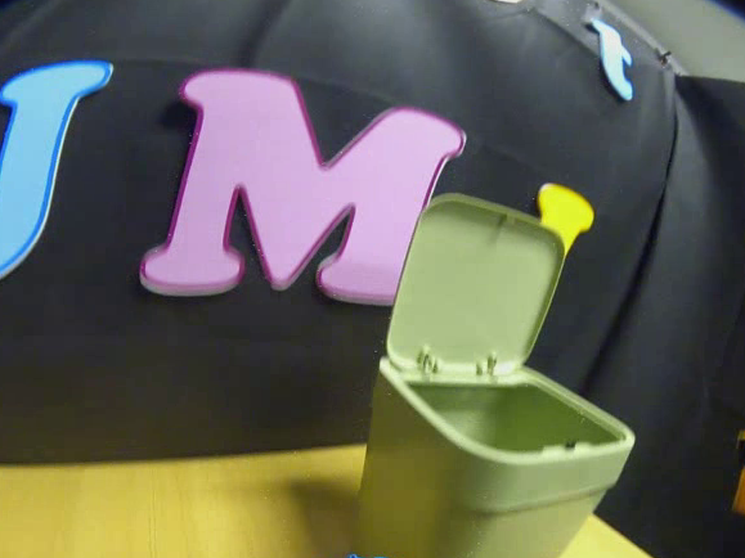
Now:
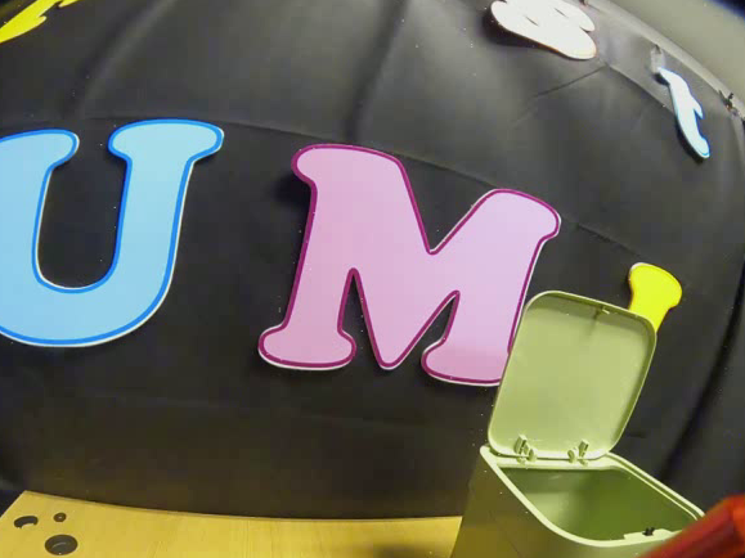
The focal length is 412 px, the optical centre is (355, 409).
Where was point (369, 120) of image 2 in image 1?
[268, 46]
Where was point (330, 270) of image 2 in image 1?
[214, 188]
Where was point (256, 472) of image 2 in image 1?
[152, 412]
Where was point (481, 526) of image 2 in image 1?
[389, 453]
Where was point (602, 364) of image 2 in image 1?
[508, 274]
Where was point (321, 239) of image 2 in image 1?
[205, 159]
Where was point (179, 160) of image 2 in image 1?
[63, 98]
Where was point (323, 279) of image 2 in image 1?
[207, 198]
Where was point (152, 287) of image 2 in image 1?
[28, 223]
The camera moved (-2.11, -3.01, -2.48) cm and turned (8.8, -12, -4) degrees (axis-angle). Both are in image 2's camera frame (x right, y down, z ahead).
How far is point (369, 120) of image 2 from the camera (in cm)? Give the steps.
Same point in image 1: (268, 46)
Lens distortion: too large to triangulate
Estimated depth: about 34.7 cm
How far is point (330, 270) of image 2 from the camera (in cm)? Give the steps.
Same point in image 1: (214, 188)
Lens distortion: too large to triangulate
Estimated depth: about 42.3 cm
